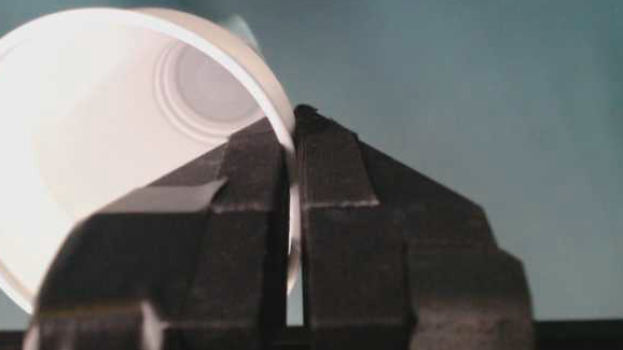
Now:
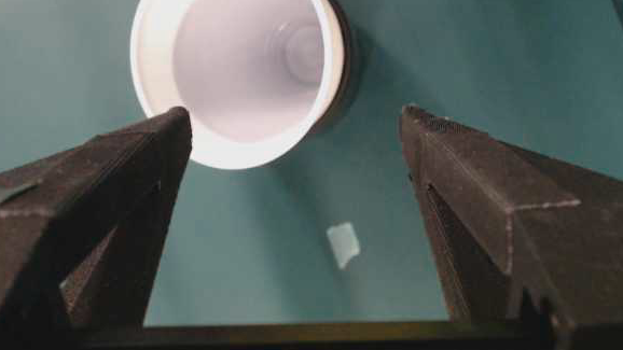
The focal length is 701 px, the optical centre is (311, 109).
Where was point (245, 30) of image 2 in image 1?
out of view
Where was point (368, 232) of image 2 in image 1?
[265, 33]
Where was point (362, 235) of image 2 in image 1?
[260, 37]
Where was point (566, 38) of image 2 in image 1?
out of view
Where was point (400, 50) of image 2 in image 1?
out of view
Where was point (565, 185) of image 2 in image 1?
on the gripper
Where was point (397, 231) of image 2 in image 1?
[297, 28]
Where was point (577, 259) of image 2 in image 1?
on the gripper
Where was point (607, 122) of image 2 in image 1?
out of view
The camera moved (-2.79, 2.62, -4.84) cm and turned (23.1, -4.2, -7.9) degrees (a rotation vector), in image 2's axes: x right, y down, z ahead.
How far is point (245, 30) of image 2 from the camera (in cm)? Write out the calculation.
In image 1: out of view, so can't triangulate
Depth by eye ≈ 30.3 cm
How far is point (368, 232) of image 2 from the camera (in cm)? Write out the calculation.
In image 1: (265, 33)
Lens distortion: small
Without the rotation = (265, 33) rotated by (-23.1, 4.2, 7.9) degrees = (307, 319)
Parallax in y = 319 - 232 = 87 px
Pixels from centre = 319 - 109 = 210 px
Depth = (focal length * move down - pixels from centre * move ahead) / parallax = (701 * 2.62 - 210 * (-4.84)) / 87 = (1836.62 - (-1016.4)) / 87 = 2853.02 / 87 = 32.8 cm
